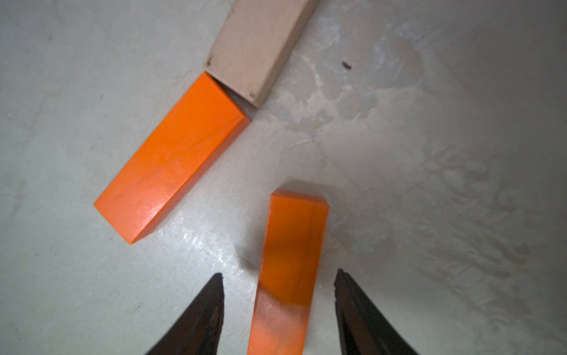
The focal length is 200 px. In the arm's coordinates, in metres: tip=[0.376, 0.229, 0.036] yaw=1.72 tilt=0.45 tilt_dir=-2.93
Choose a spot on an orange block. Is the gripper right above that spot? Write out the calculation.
Orange block: pixel (205, 121)
Spot straight below the gripper: (281, 283)
Gap right in the picture ≈ -0.037 m
Gap up in the picture ≈ 0.075 m
Picture right, in the arm's axes = (cos(yaw), sin(yaw)) = (cos(1.72), sin(1.72)) = (-0.149, 0.989)
Picture up, in the arm's axes = (-sin(yaw), cos(yaw)) = (-0.989, -0.149)
Move = gap right × picture right + gap up × picture up = -0.037 × (-0.149, 0.989) + 0.075 × (-0.989, -0.149) = (-0.069, -0.048) m
New position = tip + move = (0.376, 0.229) + (-0.069, -0.048) = (0.307, 0.181) m
Length of the move = √((-0.069)² + (-0.048)²) = 0.084 m
Lined up (within 0.02 m)? 0.084 ≥ 0.02, so no
